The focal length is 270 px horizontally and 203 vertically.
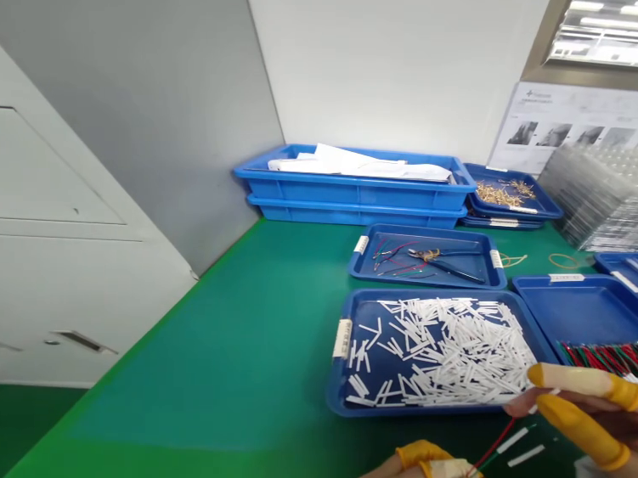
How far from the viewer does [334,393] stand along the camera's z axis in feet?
0.722

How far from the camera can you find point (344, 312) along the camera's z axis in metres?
0.300

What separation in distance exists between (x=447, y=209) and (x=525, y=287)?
0.669ft

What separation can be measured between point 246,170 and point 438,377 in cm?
44.1

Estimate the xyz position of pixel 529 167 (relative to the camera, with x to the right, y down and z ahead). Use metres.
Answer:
(0.464, -0.223, 0.508)

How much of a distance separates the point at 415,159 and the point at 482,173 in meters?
0.156

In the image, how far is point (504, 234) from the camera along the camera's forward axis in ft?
1.470

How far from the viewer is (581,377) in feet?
0.338

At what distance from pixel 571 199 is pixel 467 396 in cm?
48.6

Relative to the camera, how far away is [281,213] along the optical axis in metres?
0.513

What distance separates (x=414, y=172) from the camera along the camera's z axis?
51.9cm

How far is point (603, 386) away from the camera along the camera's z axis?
0.316 feet

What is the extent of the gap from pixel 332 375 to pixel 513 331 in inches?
8.09

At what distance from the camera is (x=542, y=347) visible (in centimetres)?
21.5

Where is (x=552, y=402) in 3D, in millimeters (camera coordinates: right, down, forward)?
(120, 117, 106)

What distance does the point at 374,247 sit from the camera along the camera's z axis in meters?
0.438

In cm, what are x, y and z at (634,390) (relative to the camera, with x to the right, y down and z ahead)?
(15.5, 10.3, 8.8)
